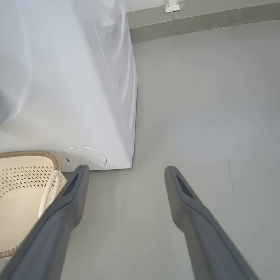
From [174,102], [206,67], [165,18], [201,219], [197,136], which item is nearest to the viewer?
[201,219]

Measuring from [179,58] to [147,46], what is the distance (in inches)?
7.45

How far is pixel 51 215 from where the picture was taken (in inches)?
2.65

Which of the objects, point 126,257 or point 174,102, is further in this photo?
point 174,102

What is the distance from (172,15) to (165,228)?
2.661 ft

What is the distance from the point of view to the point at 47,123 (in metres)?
0.335

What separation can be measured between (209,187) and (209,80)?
1.169ft

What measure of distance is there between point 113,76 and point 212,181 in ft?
0.949

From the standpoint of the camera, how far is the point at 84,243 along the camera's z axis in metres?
0.375

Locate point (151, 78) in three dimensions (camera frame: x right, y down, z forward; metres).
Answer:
(0.041, -0.214, 0.671)

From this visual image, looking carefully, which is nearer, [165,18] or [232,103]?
[232,103]

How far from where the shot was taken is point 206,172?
16.74 inches

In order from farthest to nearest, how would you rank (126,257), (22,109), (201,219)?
1. (126,257)
2. (22,109)
3. (201,219)

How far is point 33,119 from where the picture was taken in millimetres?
326

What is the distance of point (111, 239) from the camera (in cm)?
37.1

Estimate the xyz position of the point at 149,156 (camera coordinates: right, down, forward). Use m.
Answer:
(0.024, 0.042, 0.478)

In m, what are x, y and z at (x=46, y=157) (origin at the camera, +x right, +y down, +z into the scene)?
(-0.200, 0.040, 0.393)

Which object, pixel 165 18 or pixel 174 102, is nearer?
pixel 174 102

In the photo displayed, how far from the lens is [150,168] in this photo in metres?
0.457

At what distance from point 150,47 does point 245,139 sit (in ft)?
1.851

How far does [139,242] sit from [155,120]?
1.035 feet

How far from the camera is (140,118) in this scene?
56.3cm

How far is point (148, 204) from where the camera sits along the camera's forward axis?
15.88 inches
